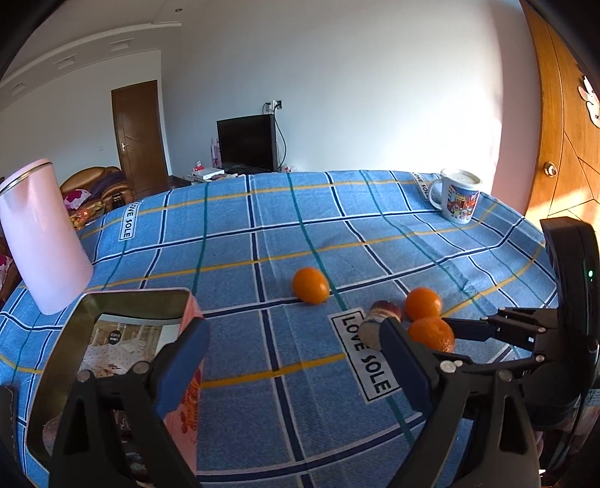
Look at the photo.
So which is further, the open pink tin box at (131, 319) or the spot at (381, 406)?
Answer: the open pink tin box at (131, 319)
So which is further, the gripped orange at (431, 334) or the spot at (128, 134)?
Answer: the spot at (128, 134)
So which is further, the spot at (206, 198) or the spot at (386, 410)?
Answer: the spot at (206, 198)
So which is further, the spot at (432, 253) or the spot at (315, 96)?
Answer: the spot at (315, 96)
How far from the camera would you say the spot at (356, 416) is, in mm?
Answer: Estimated at 132 millimetres.
If you measured straight from the open pink tin box at (131, 319) to the spot at (381, 406) with a ruler, what would you get, in mm?
Answer: 257 millimetres
I'd like to know the distance between the gripped orange at (431, 334) and the spot at (432, 253). Report lengths in mm.
Answer: That's roughly 185 millimetres.
